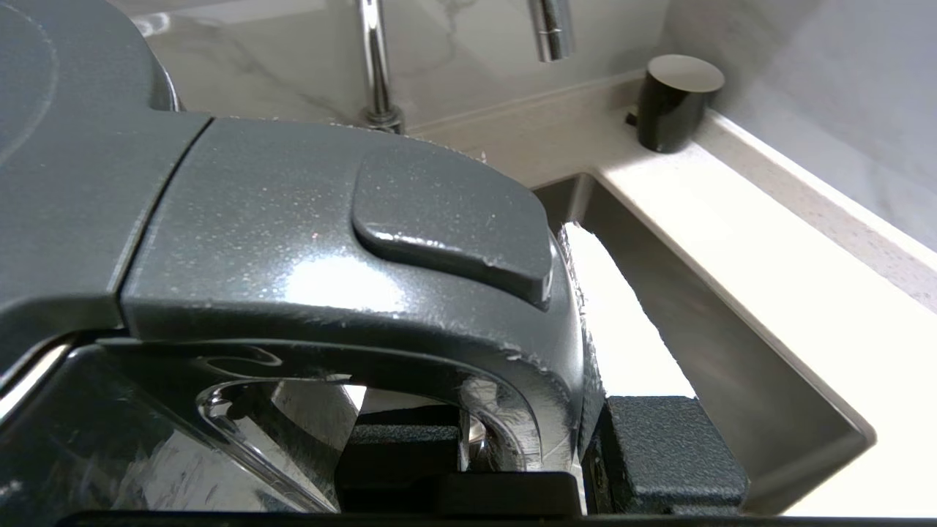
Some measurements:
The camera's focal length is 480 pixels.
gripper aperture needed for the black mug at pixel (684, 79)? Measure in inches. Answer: 3 inches
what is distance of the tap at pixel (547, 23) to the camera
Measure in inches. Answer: 12 inches
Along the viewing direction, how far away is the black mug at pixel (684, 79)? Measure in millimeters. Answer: 566 millimeters
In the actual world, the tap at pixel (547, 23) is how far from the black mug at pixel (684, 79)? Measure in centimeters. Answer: 35 centimeters
